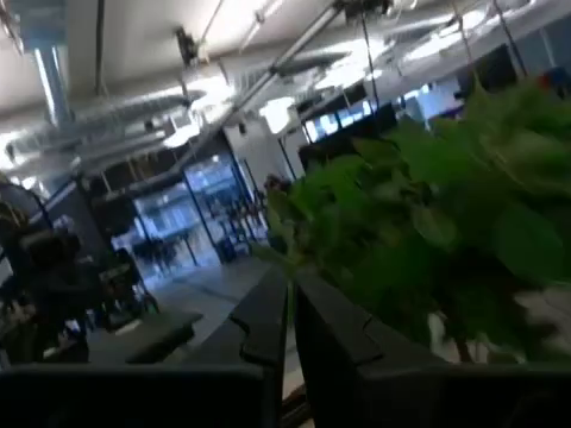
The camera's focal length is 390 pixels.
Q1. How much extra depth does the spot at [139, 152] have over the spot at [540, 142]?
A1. around 13.0ft

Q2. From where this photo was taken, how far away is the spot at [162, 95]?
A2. around 11.9ft

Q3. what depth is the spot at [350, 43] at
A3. around 14.6ft

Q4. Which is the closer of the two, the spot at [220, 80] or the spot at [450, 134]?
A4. the spot at [450, 134]

